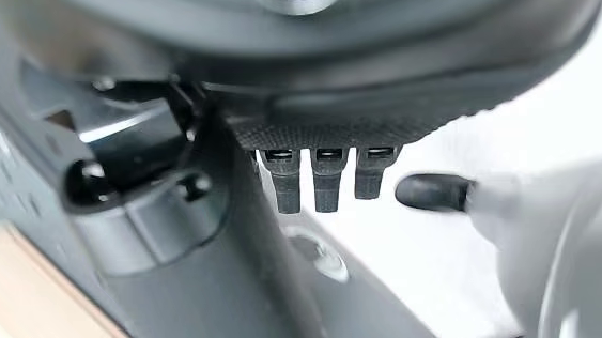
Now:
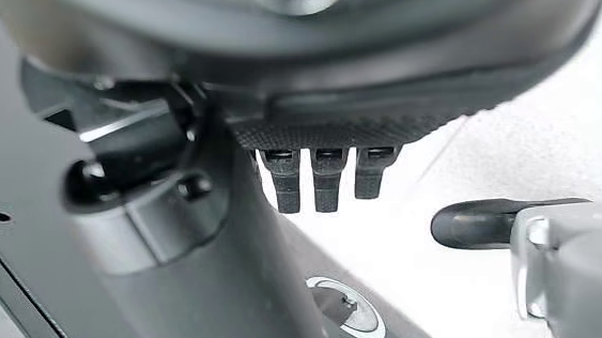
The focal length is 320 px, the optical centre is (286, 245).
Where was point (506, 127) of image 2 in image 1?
hidden
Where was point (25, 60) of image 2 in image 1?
on the gripper
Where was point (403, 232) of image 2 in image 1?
hidden
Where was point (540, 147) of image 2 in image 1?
[486, 131]
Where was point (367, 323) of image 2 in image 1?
[333, 265]
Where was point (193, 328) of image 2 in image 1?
on the gripper
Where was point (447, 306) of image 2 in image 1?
[399, 256]
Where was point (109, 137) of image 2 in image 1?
on the gripper
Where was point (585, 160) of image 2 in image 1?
[518, 146]
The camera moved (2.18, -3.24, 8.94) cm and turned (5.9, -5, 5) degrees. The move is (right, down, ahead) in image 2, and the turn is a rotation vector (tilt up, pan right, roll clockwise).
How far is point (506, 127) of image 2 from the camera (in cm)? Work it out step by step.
Match in image 1: hidden, so can't triangulate
Depth: about 42.6 cm
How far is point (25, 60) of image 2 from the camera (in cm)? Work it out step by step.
Match in image 1: it moves with the camera, so can't triangulate
Depth: about 5.0 cm
